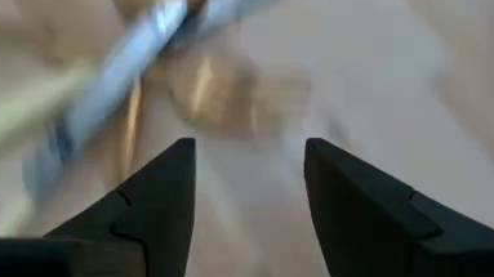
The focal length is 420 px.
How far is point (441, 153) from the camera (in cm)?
18.3
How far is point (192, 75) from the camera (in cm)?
19.8
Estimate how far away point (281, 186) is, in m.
0.18
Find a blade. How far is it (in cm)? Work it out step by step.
Pixel: (134, 52)
Edges: (91, 82), (119, 103)
Size in pixels = sqrt((119 - 91)^2 + (103 - 82)^2) = 35 px
Real size ≈ 1.5 cm
Distance from the camera = focal length * real size / size in pixels = 420 * 1.5 / 35 = 18.0 cm
